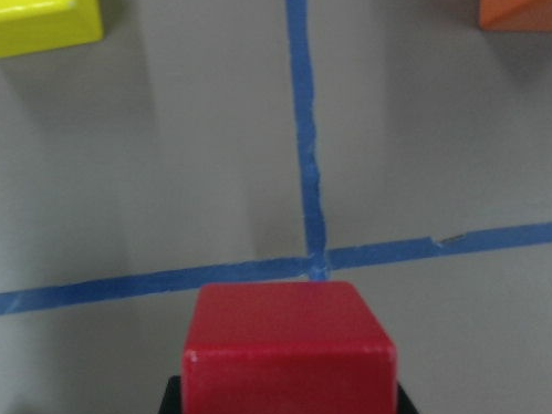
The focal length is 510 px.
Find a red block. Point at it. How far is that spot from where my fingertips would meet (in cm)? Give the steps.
Where the fingertips would meet: at (279, 402), depth ≈ 16.0 cm
Red block: at (289, 364), depth ≈ 12.4 cm
Forward = object depth - fingertip depth = 12.4 - 16.0 = -3.6 cm
Right of the fingertips ≈ 0.0 cm
Down from the fingertips ≈ -2.2 cm
Straight-line distance = √(forward² + right² + down²) = √((-3.6)² + 0.0² + (-2.2)²) = 4.2 cm
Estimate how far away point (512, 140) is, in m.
0.238
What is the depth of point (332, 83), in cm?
23.1
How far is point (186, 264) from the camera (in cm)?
23.5
